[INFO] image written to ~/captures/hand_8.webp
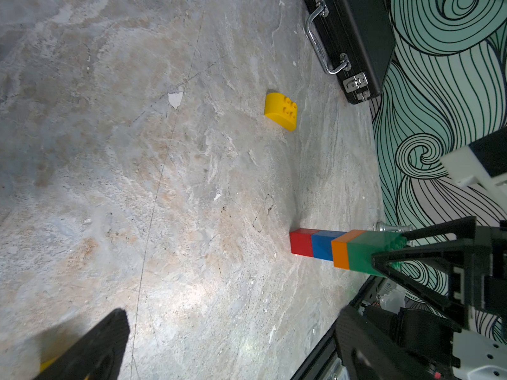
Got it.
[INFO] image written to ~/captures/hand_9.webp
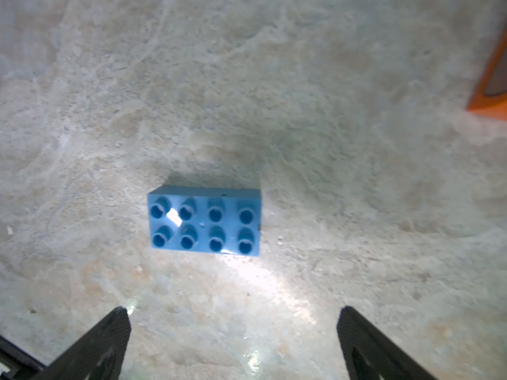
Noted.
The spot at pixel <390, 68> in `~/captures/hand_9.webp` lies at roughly 11.8cm from the camera.
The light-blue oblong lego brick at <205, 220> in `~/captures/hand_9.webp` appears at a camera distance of 11.6cm.
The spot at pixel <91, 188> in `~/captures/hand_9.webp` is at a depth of 13.3cm.
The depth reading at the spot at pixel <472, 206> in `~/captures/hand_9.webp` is 13.3cm.
